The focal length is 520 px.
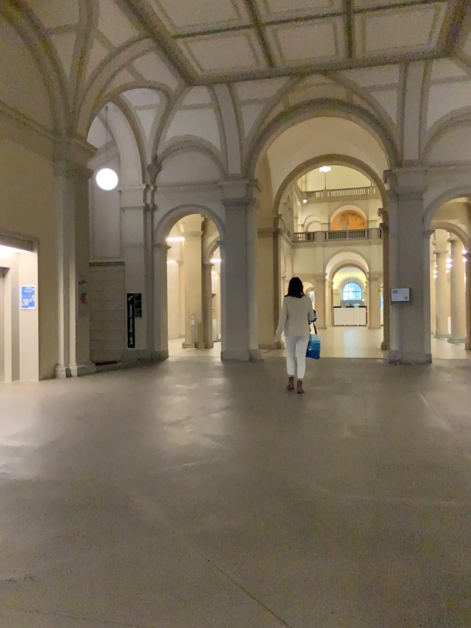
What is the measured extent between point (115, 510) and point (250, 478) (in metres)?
0.99

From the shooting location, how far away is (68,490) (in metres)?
3.46

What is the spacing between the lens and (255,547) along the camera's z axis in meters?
2.60

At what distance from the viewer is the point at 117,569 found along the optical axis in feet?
7.85

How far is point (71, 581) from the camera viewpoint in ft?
7.53

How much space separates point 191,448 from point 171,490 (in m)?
1.00

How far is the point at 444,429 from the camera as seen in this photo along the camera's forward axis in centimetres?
493

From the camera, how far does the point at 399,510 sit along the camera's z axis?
120 inches

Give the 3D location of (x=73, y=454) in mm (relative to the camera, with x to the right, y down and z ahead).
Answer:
(-1350, 1174, 4316)

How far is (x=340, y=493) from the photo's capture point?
11.0 ft

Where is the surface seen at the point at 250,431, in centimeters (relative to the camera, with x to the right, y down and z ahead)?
(13, 114, 497)

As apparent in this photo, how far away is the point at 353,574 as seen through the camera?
91.8 inches

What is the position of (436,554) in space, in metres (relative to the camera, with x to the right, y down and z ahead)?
(0.97, 1.17, 2.51)

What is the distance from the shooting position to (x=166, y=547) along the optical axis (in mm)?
2611
